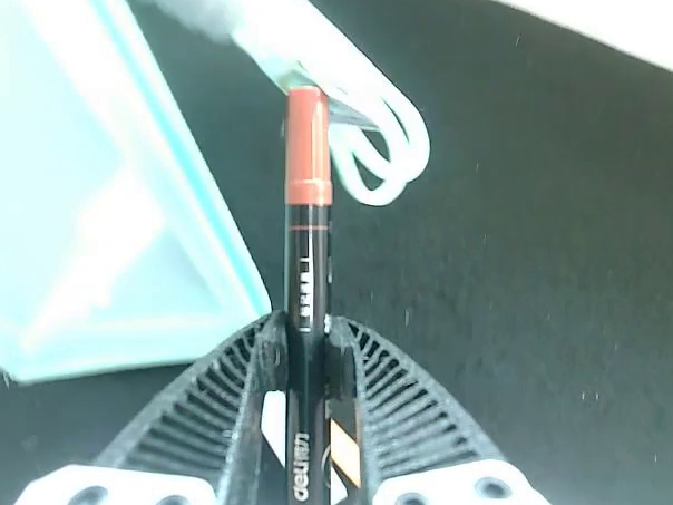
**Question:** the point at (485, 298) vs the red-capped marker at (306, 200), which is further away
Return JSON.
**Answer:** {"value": "point at (485, 298)"}

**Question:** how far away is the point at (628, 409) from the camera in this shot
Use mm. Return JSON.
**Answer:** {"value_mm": 252}

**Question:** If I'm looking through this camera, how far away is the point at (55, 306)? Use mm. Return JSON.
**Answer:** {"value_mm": 282}

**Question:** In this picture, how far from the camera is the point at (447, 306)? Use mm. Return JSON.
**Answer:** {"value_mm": 280}

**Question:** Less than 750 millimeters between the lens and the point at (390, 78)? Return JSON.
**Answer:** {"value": true}

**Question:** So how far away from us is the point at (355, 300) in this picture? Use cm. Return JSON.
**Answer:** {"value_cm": 28.2}

